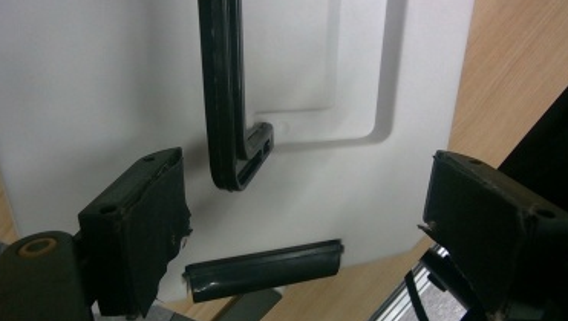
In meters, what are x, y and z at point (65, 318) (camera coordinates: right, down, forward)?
(-0.033, 0.024, 0.048)

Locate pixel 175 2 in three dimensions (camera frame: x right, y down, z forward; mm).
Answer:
(-34, -50, 103)

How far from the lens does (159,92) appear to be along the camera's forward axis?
0.11 metres

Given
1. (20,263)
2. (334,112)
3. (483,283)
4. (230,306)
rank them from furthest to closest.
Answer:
1. (230,306)
2. (334,112)
3. (483,283)
4. (20,263)

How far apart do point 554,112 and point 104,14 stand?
310 mm

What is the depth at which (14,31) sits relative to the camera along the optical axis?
9.4 cm

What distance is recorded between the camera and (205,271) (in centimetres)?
13.3

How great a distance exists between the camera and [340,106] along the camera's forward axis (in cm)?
13.4

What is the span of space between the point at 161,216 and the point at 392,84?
0.10 m

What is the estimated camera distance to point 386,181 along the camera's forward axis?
0.15 m

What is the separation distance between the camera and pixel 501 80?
0.18 m

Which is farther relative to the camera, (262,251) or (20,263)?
(262,251)

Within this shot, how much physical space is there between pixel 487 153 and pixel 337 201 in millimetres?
114

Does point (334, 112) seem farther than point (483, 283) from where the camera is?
Yes

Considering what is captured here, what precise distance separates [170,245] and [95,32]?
0.07m

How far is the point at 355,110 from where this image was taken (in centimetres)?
13.7

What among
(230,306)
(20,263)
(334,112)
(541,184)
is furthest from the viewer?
(541,184)

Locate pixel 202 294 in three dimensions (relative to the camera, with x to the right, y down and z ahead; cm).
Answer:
(-3.3, 5.4, 13.4)

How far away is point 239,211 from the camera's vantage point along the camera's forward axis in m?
0.13

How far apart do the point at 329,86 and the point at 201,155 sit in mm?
57

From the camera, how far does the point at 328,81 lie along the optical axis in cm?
13.0

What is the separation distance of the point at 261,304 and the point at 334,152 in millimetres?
96

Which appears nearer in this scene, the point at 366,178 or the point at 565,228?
the point at 565,228
